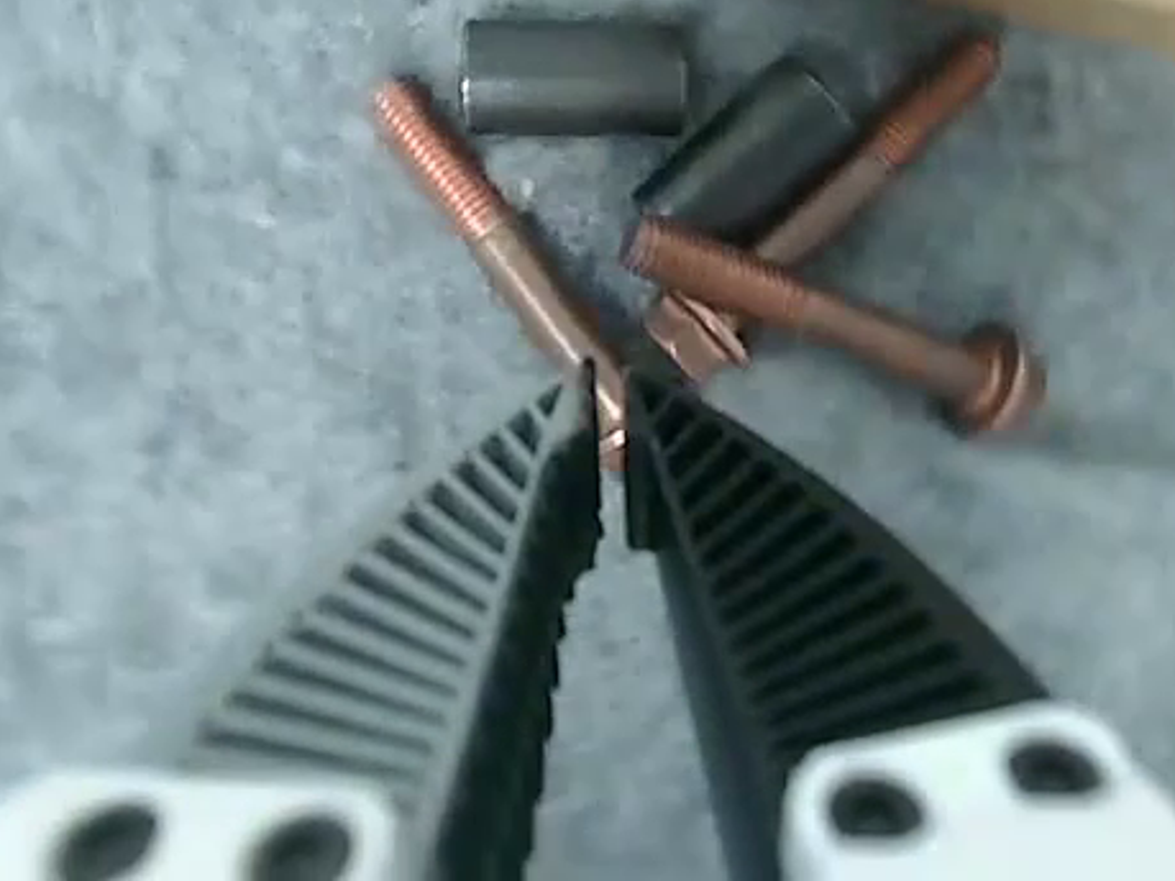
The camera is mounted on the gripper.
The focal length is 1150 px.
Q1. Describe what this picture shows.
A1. A gripper with two ribbed, tapering fingers reaches over a mottled grey surface where three copper-coloured bolts and two dark cylinders lie.

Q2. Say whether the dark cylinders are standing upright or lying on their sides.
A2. Lying on their sides

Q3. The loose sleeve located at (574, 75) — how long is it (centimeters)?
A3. 3.5 centimeters, roughly.

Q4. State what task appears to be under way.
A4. The gripper seems to be picking up or letting go of a bolt.

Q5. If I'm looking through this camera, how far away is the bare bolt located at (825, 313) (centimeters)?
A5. It's about 17.8 centimeters away.

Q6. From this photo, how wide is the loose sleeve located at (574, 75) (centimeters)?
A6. Roughly 1.8 centimeters.

